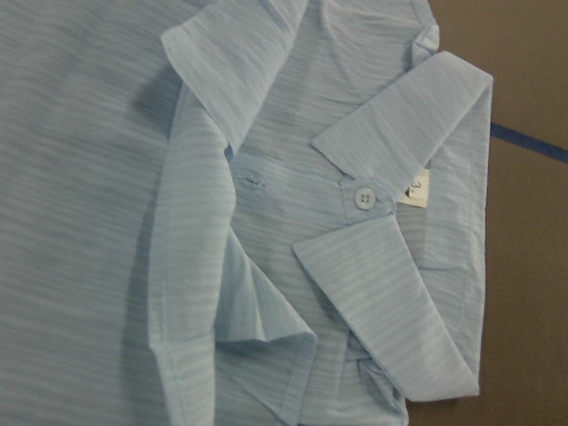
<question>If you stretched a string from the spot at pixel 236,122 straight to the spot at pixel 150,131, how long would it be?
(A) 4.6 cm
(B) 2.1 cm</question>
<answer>(A)</answer>
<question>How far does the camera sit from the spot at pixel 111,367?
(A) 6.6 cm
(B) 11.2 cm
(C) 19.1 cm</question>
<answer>(C)</answer>
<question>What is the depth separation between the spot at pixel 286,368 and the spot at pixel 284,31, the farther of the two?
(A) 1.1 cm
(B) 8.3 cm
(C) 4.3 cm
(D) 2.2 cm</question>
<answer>(C)</answer>
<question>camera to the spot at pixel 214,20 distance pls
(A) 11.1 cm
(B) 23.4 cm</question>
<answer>(B)</answer>
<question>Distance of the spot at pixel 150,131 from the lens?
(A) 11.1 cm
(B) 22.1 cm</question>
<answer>(B)</answer>
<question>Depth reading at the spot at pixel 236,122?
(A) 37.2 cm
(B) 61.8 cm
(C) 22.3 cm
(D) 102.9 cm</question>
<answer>(C)</answer>
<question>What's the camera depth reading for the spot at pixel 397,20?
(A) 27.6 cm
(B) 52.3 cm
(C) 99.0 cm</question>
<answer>(A)</answer>
